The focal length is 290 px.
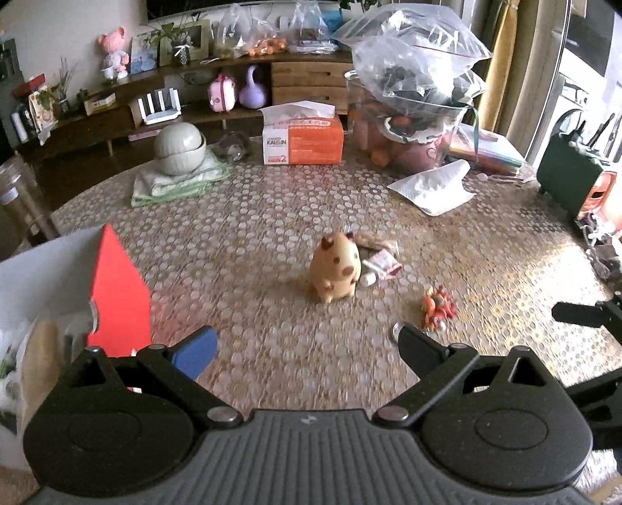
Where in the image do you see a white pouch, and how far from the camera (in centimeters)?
[437, 187], 41.8 centimeters

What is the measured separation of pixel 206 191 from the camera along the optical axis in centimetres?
42.8

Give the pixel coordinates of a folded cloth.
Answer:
(154,188)

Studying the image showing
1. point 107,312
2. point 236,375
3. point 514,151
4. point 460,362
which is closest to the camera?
point 460,362

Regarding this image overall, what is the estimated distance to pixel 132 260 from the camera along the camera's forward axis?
333mm

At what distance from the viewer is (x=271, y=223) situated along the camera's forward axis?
380mm

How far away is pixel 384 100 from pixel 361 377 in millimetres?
396

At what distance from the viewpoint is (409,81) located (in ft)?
1.123

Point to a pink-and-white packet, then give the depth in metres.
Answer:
(383,263), 0.305 metres

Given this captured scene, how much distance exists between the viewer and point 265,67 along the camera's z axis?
133.8 cm

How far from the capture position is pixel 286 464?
1.78 inches

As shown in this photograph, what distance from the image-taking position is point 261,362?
256 mm

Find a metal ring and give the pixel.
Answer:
[396,331]

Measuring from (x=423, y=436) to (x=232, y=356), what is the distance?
23.5 centimetres

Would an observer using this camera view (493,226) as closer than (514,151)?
Yes

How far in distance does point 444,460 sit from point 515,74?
1814mm

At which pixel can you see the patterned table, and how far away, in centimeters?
(271, 216), 39.0 centimeters

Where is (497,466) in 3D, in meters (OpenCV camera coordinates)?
(0.036, 0.040, 0.036)

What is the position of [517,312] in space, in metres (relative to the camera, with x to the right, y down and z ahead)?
(0.260, 0.067, 0.290)

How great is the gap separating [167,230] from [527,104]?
1765mm

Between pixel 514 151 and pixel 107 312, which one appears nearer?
pixel 107 312

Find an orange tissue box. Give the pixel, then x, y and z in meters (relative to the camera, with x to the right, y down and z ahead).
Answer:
(303,141), at (-0.008, -0.188, 0.442)

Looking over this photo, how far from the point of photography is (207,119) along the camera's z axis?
1.467m
